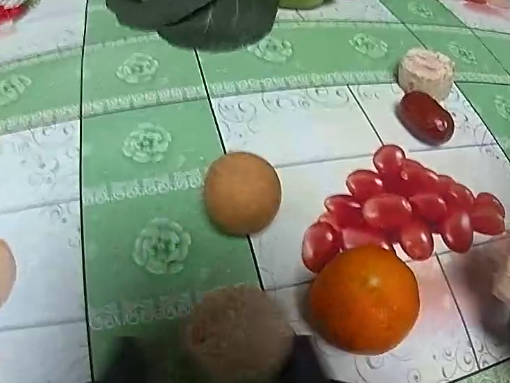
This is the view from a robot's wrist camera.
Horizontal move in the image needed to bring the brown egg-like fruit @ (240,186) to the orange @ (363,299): right.
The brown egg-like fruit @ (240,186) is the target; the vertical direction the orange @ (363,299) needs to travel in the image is up.
